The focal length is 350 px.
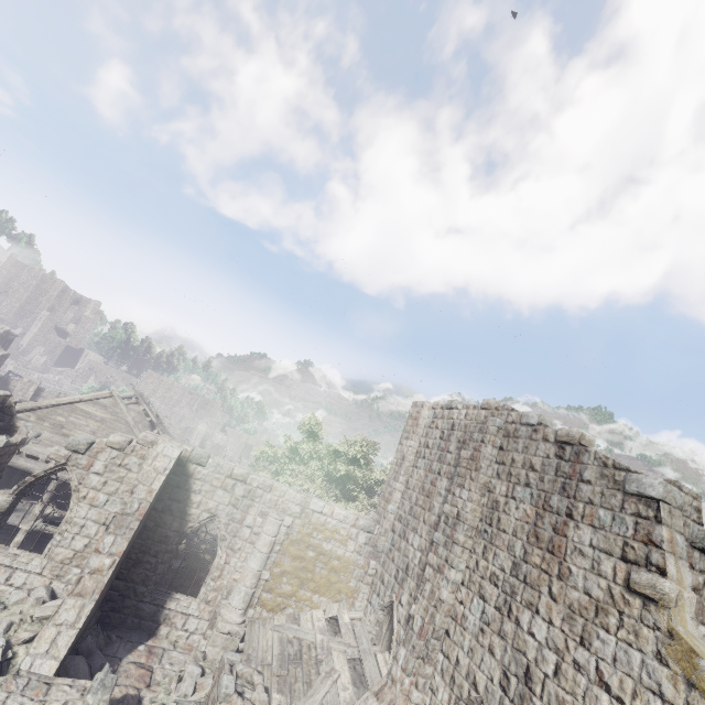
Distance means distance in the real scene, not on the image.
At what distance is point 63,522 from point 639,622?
53.4 ft

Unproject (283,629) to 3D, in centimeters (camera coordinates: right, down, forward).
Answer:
(-253, 1017, 1295)

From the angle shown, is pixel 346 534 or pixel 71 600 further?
pixel 346 534

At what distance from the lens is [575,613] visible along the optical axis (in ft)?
25.5

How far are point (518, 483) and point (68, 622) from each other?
12547mm

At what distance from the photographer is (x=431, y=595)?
1104 cm

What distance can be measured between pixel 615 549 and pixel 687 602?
1.27 metres

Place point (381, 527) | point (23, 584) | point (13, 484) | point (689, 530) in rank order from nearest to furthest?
point (689, 530), point (23, 584), point (381, 527), point (13, 484)

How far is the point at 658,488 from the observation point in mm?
7461

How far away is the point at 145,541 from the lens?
496 inches

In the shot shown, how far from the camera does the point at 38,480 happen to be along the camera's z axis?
11945 mm

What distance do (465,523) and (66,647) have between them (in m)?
11.0

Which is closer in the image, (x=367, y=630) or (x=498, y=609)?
(x=498, y=609)

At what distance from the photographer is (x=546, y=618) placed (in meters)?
8.24

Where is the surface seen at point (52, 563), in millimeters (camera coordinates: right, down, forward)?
(-9899, 6957, 11625)

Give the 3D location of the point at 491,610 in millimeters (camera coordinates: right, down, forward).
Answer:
(3765, 6979, 9523)

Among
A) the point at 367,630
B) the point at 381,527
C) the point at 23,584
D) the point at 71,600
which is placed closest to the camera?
the point at 71,600

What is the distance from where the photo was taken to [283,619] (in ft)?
44.4

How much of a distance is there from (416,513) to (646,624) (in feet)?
27.2

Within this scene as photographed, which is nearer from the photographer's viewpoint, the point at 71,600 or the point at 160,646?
the point at 71,600

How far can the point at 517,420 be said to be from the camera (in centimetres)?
1185

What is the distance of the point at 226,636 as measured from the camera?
1239 centimetres

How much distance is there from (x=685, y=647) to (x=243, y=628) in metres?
12.6
